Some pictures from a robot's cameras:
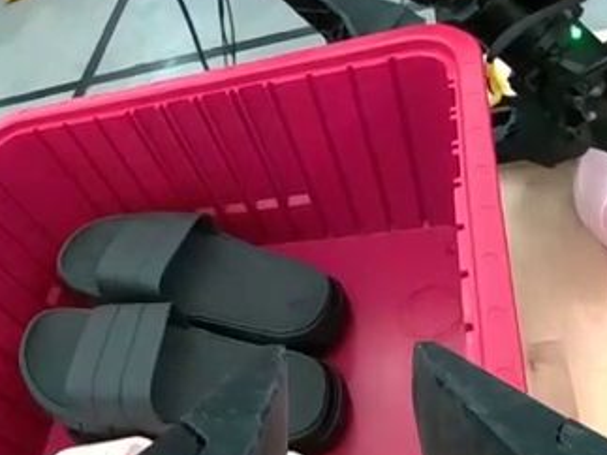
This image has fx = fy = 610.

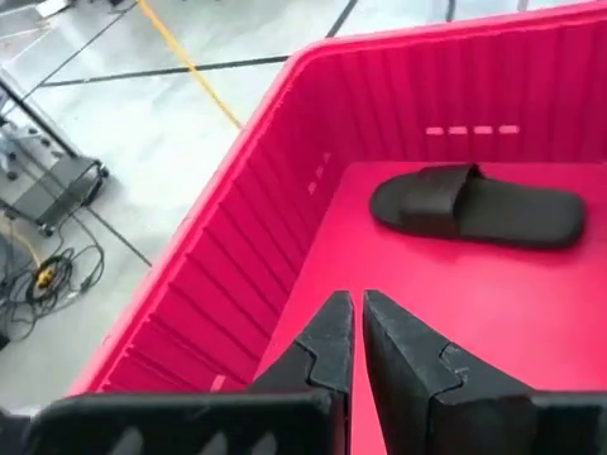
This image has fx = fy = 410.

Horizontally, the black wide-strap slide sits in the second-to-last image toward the left.
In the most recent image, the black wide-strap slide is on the right.
